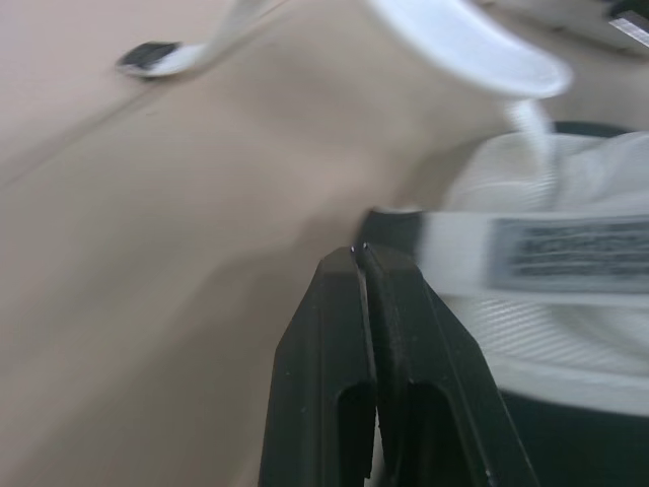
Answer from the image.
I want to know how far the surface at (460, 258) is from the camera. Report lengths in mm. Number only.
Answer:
90
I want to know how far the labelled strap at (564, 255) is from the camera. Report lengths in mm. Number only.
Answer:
86
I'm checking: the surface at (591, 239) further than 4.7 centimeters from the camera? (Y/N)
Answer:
Y
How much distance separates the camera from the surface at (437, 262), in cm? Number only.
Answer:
9.2
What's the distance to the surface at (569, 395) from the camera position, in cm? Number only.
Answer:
8.5
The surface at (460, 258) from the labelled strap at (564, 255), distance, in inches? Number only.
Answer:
0.8
